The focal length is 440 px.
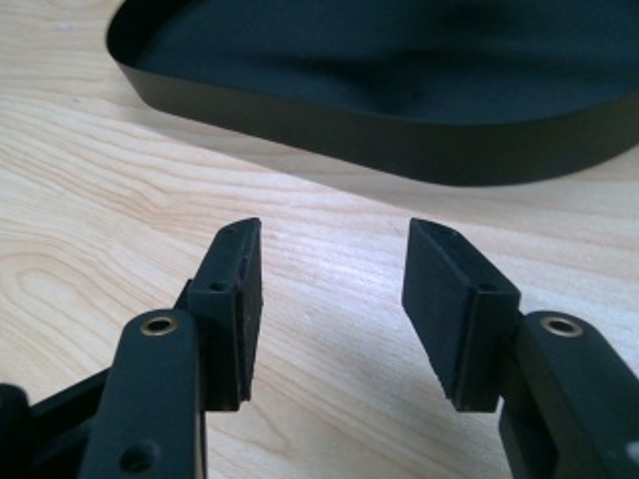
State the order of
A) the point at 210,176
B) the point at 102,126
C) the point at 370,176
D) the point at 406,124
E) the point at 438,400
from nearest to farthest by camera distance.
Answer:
1. the point at 438,400
2. the point at 406,124
3. the point at 370,176
4. the point at 210,176
5. the point at 102,126

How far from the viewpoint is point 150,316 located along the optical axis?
0.071 metres

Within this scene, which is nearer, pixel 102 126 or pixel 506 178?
pixel 506 178

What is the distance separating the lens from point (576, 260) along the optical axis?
0.445 feet

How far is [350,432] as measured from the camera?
0.403 feet

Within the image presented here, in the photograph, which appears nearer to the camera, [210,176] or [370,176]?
[370,176]

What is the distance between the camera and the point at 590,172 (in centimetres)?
15.1

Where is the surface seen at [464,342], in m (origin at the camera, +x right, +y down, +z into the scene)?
(0.025, 0.018, 0.077)

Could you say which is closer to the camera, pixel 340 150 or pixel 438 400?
pixel 438 400

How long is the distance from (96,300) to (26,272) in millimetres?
48

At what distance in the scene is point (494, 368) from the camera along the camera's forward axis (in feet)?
0.252

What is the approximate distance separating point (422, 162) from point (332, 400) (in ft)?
0.284

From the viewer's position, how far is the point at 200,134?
0.711 feet

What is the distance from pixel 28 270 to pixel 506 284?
202 millimetres

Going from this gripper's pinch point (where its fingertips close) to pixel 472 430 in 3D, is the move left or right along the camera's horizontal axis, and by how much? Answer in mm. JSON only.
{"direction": "right", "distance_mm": 37}

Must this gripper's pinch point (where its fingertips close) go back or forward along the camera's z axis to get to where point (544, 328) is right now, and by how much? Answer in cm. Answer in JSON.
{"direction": "back", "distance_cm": 4.4}

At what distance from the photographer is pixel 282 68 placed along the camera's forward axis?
22.8 centimetres

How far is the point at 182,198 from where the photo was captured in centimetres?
19.4

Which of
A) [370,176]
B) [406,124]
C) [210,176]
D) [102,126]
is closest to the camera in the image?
[406,124]

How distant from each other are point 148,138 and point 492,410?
20.9 cm

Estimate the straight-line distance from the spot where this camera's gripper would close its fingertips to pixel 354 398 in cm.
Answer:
4.3

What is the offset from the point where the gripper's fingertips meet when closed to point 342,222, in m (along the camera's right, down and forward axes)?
(0.005, -0.013, 0.052)

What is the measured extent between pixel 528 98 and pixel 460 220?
0.062m

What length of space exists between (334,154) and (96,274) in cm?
11.3

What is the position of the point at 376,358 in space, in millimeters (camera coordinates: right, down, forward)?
(17, 36, 133)

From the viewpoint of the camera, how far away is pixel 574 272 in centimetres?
13.4

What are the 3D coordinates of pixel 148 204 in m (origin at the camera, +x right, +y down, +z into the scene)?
(-0.079, -0.016, 0.197)
